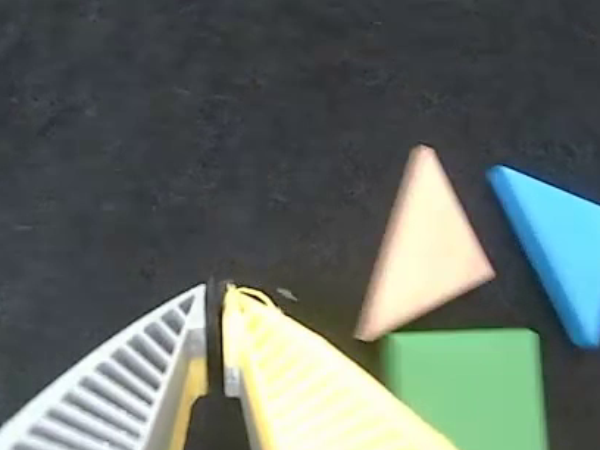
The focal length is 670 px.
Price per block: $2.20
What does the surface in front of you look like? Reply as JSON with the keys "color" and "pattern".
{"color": "black", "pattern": "mostly plain with faint scuffs"}
how about the surface at (190, 69), is it farther than 0.28 metres from the camera
Format: JSON
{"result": false}
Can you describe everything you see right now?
My ribbed gripper fingers, one whitish-grey and one yellow, reach in from the bottom of the view over a dark surface. To the right are a tan triangular piece, a blue piece with angled edges and a green block, with the blue and green ones cut off by the edge of the view.
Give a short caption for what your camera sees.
Gripper beside colorful blocks
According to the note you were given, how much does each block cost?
$2.20
